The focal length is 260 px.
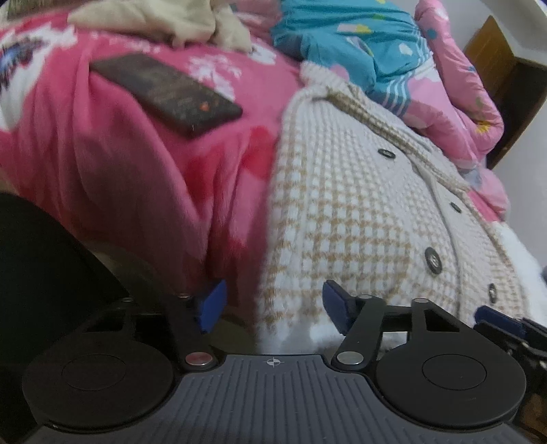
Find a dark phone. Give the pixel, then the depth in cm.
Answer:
(168, 92), 17.9 cm

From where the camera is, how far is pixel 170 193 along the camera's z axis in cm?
16.1

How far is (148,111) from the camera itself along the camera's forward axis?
0.16 m

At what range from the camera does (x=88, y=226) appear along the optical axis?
0.720 ft

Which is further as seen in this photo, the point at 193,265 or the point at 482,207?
the point at 482,207

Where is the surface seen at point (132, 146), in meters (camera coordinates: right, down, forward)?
(-0.099, -0.055, 0.153)

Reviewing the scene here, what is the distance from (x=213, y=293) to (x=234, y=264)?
0.07m

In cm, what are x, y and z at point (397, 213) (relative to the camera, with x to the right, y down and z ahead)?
(11.2, -1.1, 21.2)

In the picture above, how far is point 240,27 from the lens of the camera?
41.7 cm

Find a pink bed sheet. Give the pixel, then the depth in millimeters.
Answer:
[103, 154], 154 millimeters

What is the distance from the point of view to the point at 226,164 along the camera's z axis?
0.547 ft

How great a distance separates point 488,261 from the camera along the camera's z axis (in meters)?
0.29

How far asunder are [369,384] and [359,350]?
12 millimetres

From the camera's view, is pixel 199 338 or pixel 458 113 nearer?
pixel 199 338

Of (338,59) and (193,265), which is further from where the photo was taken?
(338,59)

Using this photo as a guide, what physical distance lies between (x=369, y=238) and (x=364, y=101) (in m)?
0.41

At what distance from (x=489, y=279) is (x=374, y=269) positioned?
0.23 metres

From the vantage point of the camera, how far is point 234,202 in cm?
17.1

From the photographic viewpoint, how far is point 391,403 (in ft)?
0.14
